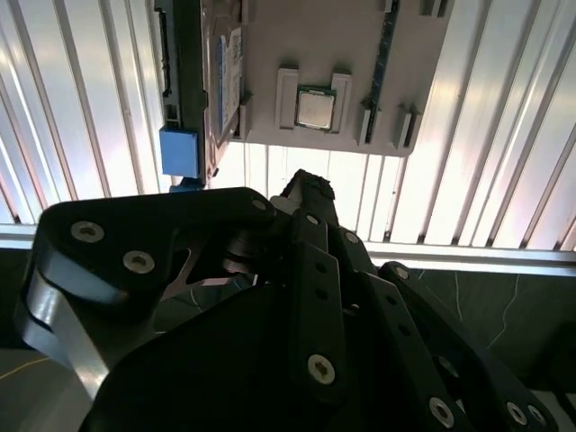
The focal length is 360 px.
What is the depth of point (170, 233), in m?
0.086
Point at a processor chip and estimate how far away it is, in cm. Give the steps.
Location: (315, 103)
Edges: (313, 128), (317, 89)
Span in the image = sqrt((317 - 313)^2 + (128 - 89)^2) = 39 px
Real span: about 3.4 cm
Depth = focal length * real span / span in the image = 360 * 3.4 / 39 = 31.4 cm
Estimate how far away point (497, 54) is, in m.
0.309
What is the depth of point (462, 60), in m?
0.313
